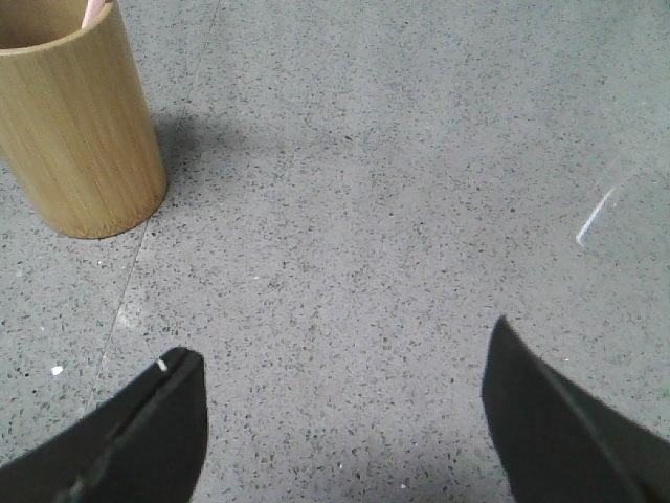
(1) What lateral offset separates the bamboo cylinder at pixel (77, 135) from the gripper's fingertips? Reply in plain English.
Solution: The off-center distance of the bamboo cylinder at pixel (77, 135) from the gripper centerline is 127mm to the left.
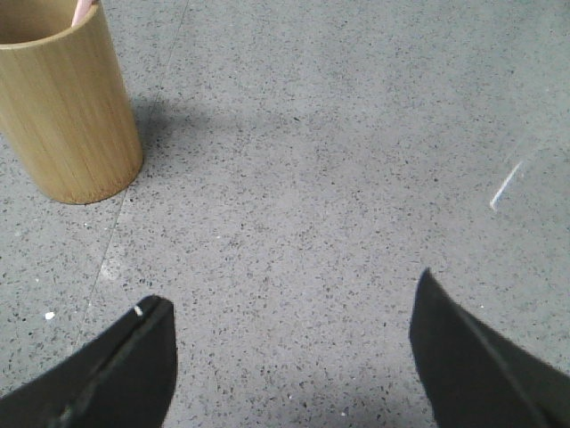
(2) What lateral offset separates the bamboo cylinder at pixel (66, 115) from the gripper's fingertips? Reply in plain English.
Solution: The off-center distance of the bamboo cylinder at pixel (66, 115) from the gripper centerline is 127mm to the left.
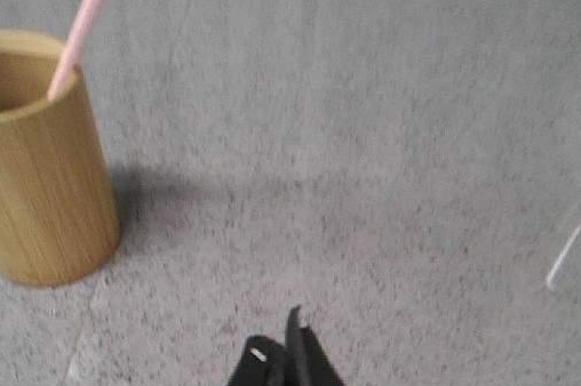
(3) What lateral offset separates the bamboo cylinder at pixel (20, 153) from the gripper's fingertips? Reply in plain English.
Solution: The off-center distance of the bamboo cylinder at pixel (20, 153) from the gripper centerline is 125mm to the left.
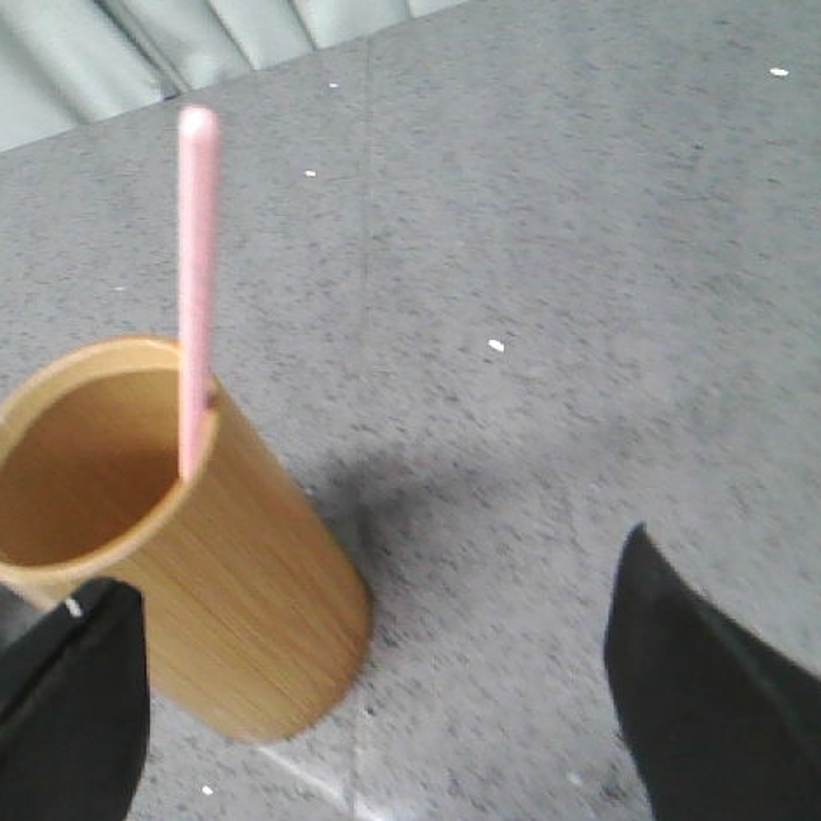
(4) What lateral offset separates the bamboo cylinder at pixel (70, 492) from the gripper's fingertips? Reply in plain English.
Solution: The off-center distance of the bamboo cylinder at pixel (70, 492) from the gripper centerline is 96mm to the left.
